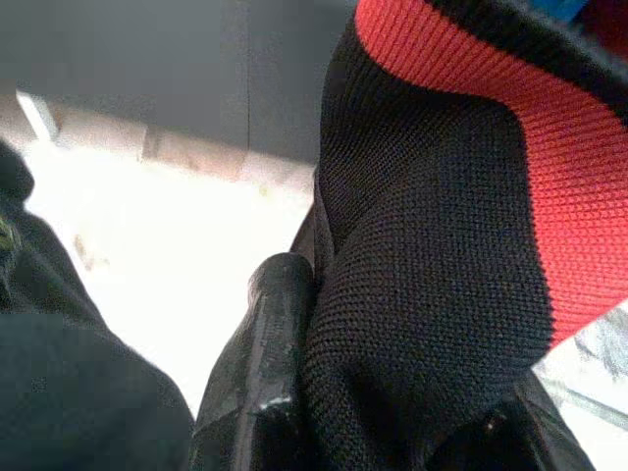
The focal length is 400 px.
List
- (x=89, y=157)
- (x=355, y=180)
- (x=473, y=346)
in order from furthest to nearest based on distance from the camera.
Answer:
1. (x=89, y=157)
2. (x=355, y=180)
3. (x=473, y=346)

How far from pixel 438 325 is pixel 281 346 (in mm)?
24

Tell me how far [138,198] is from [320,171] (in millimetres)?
1025

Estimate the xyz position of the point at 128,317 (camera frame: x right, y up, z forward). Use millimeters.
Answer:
(-397, -167, 821)

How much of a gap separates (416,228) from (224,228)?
96.2 cm

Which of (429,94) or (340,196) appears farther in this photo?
(340,196)

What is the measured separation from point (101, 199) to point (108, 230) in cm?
10.0

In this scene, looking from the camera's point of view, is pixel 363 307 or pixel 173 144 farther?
pixel 173 144

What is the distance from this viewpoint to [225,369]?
0.209 ft

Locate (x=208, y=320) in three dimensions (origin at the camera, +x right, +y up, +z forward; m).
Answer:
(-0.234, -0.177, 0.843)

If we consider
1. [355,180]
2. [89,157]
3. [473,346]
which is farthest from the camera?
[89,157]

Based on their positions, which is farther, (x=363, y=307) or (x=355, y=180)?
(x=355, y=180)

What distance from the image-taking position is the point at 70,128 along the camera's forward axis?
3.658ft

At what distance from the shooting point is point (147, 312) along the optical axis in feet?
2.736

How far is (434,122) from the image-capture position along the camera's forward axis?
0.199 feet

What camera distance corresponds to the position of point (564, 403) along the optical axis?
84.2 cm

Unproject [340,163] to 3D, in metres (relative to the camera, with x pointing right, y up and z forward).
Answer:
(0.004, 0.015, 0.079)

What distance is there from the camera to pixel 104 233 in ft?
3.041

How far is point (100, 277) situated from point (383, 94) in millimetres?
944

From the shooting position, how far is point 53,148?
3.470 feet

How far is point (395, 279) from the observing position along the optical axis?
56mm

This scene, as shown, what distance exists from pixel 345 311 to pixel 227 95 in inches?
30.86

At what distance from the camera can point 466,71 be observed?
0.176ft
